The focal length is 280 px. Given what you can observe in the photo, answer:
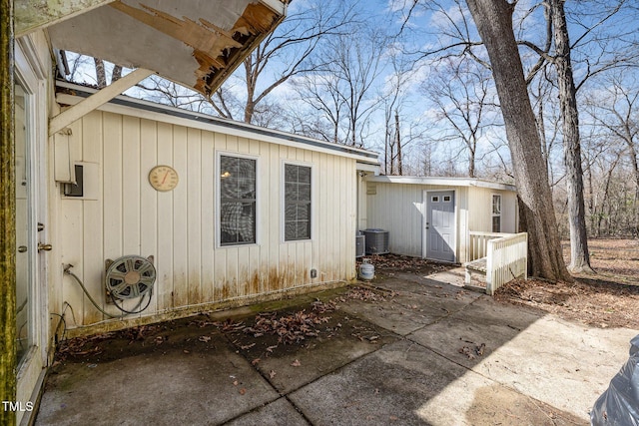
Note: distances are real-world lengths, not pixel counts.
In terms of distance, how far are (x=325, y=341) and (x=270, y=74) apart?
12.1 m

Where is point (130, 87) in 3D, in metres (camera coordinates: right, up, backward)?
(-1.76, 1.17, -2.63)

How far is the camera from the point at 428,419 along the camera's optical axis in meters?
1.97

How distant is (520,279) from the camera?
5.86 metres

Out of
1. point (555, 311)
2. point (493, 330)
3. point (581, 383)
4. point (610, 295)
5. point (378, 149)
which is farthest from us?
point (378, 149)

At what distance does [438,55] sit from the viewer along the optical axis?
8727 millimetres

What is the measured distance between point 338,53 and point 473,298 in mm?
14434

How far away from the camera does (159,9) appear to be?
79.4 inches

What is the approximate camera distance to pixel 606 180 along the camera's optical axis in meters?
17.6

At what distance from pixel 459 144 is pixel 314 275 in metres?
16.3

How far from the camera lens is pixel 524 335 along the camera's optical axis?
3.36 m

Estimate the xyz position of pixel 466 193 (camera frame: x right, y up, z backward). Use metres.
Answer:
(4.08, 0.55, -7.83)

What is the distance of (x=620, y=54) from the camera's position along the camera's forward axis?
7582 millimetres

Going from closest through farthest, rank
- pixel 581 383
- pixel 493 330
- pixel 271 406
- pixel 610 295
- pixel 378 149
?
pixel 271 406 < pixel 581 383 < pixel 493 330 < pixel 610 295 < pixel 378 149

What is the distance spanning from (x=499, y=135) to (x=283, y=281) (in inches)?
656

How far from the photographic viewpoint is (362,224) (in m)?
9.48

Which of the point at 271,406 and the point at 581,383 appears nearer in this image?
the point at 271,406

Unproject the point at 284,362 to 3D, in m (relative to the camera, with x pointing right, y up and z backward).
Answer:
(-0.33, -1.40, -2.65)

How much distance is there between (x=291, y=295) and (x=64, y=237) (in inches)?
117

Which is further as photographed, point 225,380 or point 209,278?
point 209,278

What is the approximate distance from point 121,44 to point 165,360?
2.88m

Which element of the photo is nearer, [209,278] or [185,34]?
[185,34]

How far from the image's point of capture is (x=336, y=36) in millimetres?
13766
